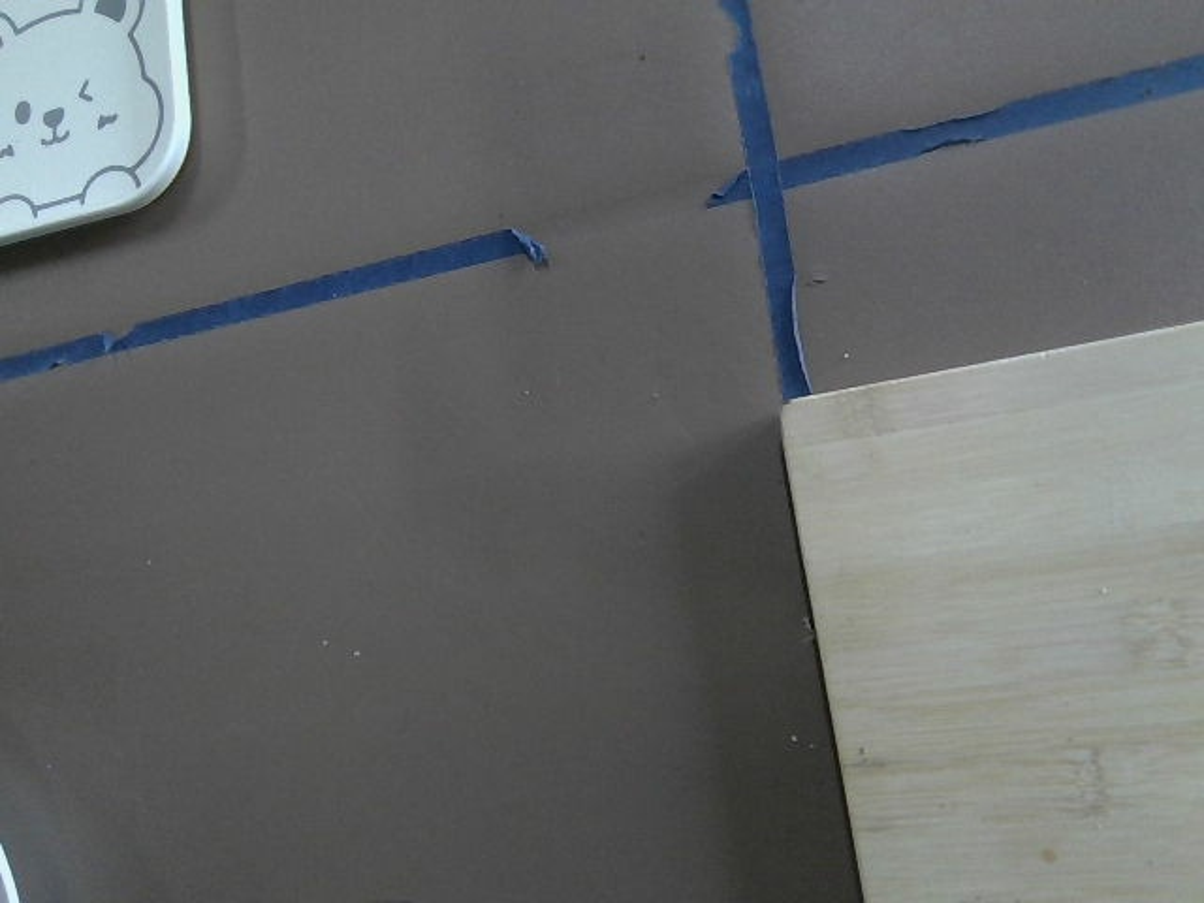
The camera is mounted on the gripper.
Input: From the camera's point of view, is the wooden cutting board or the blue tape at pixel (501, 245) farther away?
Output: Farther: the blue tape
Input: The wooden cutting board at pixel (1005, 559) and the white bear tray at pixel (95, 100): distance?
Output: Close to 392 mm.
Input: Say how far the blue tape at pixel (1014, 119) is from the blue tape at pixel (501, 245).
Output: I'd say 173 mm.
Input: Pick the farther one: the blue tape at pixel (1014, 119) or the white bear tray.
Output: The more distant is the white bear tray.
